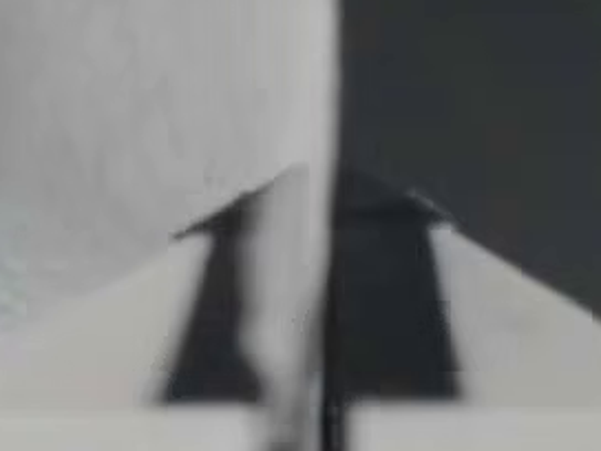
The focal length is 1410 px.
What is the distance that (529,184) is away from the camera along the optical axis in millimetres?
249

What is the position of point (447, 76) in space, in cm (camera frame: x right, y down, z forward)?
(2.6, -2.7, 25.1)

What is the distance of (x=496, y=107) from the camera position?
25.3 centimetres

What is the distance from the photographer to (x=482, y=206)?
0.245m

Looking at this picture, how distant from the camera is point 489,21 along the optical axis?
0.848 feet

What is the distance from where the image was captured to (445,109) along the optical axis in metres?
0.249

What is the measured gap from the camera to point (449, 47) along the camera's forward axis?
25.4 centimetres

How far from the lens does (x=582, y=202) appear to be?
252 mm

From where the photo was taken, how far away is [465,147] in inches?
9.75

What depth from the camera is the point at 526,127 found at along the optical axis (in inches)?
9.97
